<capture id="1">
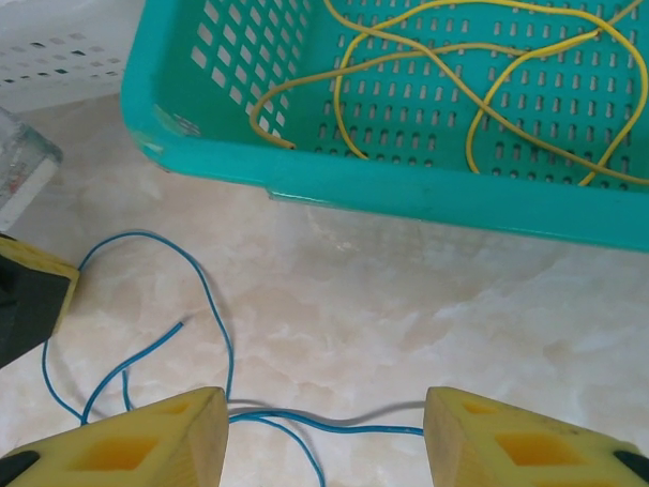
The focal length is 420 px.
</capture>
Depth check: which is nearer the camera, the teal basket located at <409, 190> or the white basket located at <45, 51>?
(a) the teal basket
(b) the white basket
a
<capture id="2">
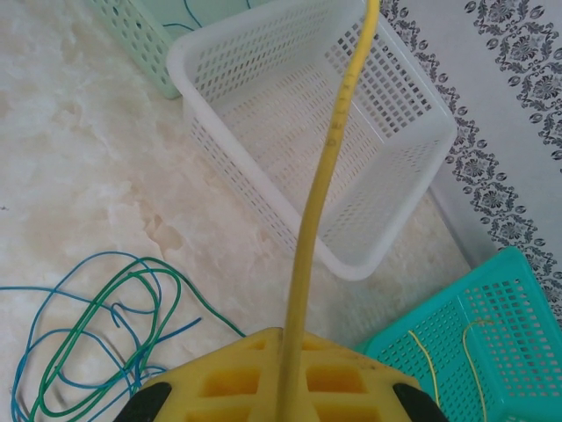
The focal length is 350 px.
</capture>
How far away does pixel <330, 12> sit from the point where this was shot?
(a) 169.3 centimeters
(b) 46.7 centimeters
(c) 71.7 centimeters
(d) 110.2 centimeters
b
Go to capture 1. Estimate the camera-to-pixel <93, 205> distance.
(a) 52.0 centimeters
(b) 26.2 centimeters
b
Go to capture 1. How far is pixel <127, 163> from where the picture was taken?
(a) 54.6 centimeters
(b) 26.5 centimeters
b
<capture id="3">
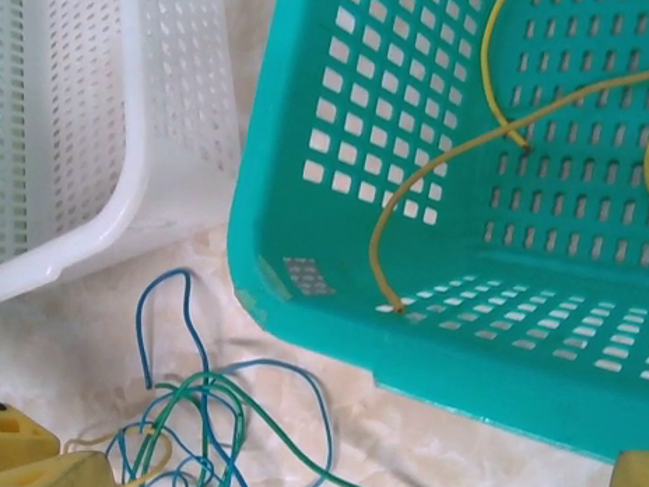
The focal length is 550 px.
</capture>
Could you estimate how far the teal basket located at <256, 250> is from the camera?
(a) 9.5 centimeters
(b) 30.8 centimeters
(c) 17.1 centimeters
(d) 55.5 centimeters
c
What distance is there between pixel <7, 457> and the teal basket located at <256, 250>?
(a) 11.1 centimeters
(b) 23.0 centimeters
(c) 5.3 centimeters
b
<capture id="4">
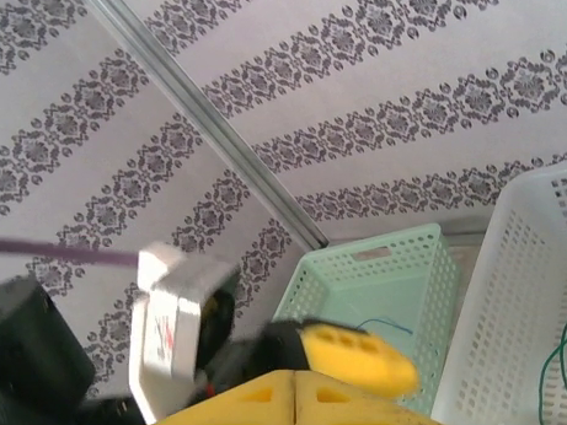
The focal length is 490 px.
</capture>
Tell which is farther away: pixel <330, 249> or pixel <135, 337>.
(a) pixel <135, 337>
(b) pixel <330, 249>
b
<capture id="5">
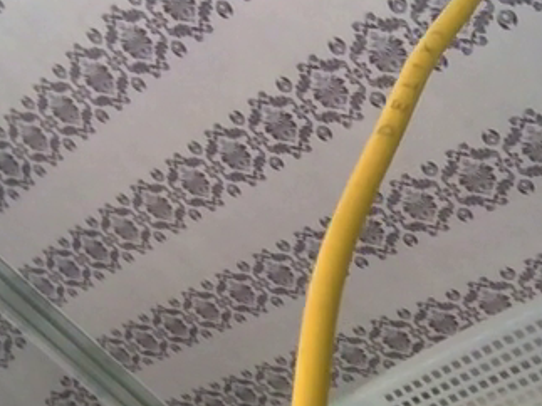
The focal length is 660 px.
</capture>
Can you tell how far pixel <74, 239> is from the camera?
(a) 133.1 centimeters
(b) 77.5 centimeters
b
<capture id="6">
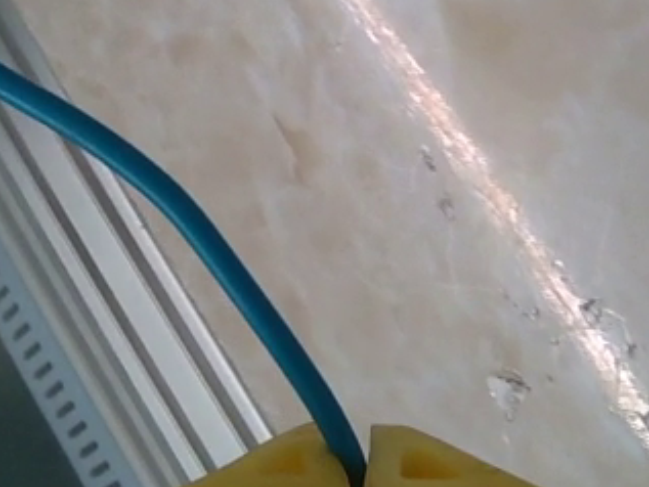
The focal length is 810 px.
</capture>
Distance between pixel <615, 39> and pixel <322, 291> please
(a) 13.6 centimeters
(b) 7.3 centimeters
a
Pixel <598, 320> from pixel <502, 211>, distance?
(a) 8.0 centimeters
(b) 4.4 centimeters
b
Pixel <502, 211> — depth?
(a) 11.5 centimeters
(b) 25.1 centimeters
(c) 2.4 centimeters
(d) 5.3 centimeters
b
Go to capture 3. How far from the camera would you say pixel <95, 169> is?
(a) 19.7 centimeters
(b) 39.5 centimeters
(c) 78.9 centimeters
b
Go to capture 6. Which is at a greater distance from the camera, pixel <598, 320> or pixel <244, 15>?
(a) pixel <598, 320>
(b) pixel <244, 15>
b
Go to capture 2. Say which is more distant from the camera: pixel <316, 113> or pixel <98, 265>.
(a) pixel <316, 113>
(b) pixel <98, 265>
a
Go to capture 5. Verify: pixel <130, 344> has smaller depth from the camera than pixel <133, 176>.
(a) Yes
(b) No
b
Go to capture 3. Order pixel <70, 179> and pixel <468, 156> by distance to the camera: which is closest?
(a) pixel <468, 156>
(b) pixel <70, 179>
a
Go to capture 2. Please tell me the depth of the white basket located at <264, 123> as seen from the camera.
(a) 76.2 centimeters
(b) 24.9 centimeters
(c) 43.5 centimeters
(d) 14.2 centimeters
c
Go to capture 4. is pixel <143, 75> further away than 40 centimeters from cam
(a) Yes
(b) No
a
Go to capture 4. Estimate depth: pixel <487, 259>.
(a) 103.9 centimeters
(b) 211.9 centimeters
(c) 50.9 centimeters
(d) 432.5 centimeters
c
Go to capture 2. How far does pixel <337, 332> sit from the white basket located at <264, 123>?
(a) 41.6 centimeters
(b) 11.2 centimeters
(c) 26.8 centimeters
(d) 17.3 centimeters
c
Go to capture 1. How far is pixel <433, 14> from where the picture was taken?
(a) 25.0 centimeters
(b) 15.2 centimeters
a
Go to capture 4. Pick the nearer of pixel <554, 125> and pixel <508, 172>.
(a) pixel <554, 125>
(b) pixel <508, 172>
a
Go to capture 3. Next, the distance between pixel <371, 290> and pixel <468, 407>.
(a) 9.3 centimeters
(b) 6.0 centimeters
b
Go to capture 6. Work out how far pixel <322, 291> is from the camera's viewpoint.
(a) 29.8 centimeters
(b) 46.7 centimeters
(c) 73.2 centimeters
a
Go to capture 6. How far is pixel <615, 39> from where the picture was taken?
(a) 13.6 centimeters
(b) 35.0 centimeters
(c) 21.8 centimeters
c
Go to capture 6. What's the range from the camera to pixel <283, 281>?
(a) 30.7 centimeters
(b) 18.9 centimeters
a
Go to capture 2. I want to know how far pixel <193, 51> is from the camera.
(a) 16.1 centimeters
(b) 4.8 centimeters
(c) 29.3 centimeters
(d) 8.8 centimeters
c
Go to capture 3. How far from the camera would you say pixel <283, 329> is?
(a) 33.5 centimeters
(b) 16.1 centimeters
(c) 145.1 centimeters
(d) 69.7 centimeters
b
